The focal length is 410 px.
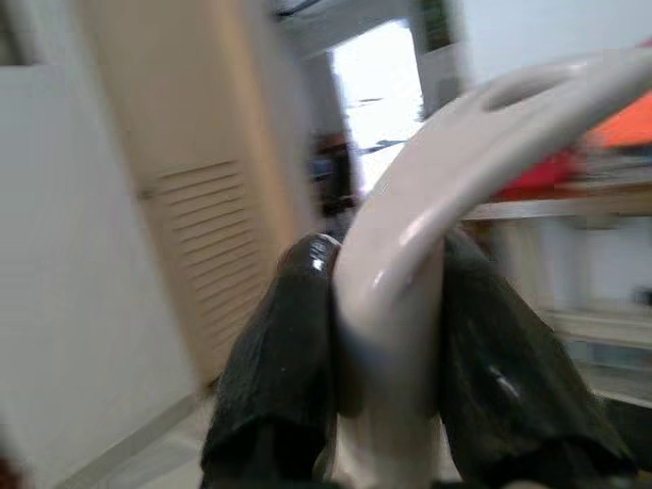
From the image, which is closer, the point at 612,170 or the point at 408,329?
the point at 408,329

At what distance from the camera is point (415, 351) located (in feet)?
0.212

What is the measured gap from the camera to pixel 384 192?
0.068m

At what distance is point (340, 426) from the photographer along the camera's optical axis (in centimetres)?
7.5

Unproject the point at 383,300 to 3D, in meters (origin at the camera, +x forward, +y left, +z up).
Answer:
(0.060, -0.008, -0.010)

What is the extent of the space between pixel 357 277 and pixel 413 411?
27 millimetres

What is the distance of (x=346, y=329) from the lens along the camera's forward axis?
0.065 metres

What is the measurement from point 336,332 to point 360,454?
1.12 inches

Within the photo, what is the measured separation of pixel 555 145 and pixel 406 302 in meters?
0.032

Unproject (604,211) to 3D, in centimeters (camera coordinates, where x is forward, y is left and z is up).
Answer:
(80.4, -55.1, 4.7)

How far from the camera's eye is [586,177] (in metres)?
0.860

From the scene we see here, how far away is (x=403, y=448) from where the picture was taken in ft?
0.245

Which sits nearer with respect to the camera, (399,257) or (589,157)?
(399,257)

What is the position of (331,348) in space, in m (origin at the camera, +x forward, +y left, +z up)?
(0.069, -0.001, -0.019)

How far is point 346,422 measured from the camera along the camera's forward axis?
0.074m

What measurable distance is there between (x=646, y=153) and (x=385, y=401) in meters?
1.047

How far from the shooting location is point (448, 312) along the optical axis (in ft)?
0.208

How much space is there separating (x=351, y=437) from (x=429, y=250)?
0.134ft

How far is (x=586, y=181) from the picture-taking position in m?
0.846

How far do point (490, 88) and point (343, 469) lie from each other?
7.7cm
